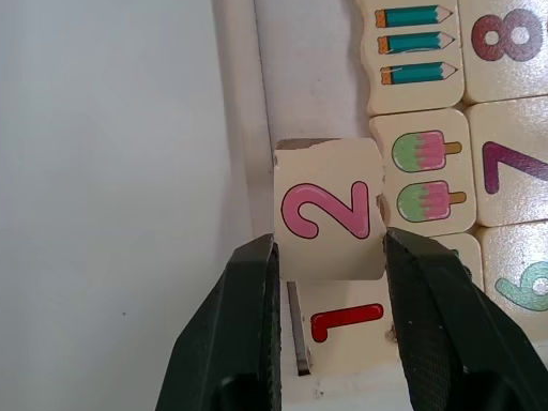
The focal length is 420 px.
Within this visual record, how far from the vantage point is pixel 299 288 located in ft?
0.382

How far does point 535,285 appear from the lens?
118mm

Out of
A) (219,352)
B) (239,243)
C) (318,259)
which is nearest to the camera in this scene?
(219,352)

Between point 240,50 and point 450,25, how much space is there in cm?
5.8

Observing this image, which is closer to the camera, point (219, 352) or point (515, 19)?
point (219, 352)

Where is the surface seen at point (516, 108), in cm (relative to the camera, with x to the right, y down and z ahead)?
(6.8, -2.7, 11.4)

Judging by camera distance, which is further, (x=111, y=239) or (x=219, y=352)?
(x=111, y=239)

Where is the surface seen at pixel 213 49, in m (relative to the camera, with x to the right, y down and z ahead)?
(-0.016, -0.042, 0.114)

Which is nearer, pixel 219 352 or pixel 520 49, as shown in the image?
pixel 219 352

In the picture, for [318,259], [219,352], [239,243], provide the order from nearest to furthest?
[219,352], [318,259], [239,243]

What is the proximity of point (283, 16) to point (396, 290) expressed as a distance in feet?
0.254

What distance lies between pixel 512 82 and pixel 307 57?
0.189 ft

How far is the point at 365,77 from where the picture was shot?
0.114 m

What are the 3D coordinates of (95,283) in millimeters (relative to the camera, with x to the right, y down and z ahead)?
(-49, 21, 118)

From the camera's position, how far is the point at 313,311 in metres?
0.116

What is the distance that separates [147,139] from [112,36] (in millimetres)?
29

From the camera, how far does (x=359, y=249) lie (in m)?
0.097

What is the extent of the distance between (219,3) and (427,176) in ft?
0.241

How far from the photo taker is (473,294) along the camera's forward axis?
0.228ft

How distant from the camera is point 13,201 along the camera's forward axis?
0.116m

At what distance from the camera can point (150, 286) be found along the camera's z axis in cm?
11.9

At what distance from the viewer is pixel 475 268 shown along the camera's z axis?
4.59 inches
